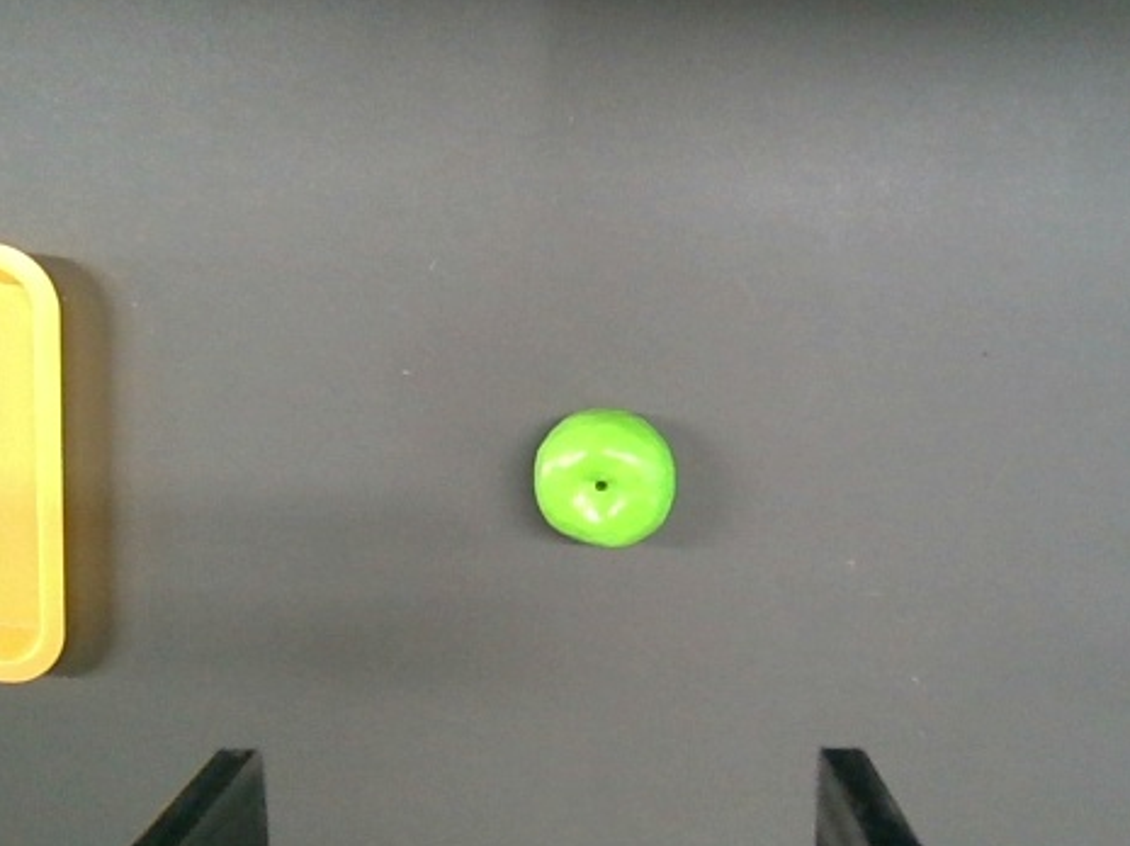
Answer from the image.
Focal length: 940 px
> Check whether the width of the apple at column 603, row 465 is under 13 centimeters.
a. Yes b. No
a
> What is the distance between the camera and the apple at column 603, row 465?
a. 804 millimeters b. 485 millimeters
b
